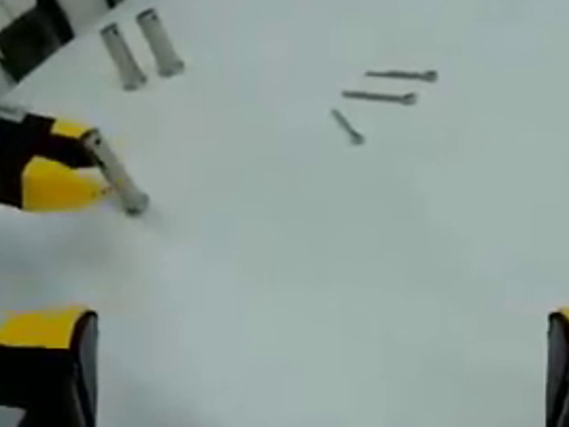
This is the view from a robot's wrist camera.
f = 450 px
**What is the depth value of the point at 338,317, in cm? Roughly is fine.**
19cm

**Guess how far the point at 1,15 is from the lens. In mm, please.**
1573mm

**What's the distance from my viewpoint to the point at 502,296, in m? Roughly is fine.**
0.17m

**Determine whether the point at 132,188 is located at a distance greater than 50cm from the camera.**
no

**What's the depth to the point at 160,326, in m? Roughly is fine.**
0.22m

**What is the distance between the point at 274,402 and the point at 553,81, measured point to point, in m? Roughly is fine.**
0.25m

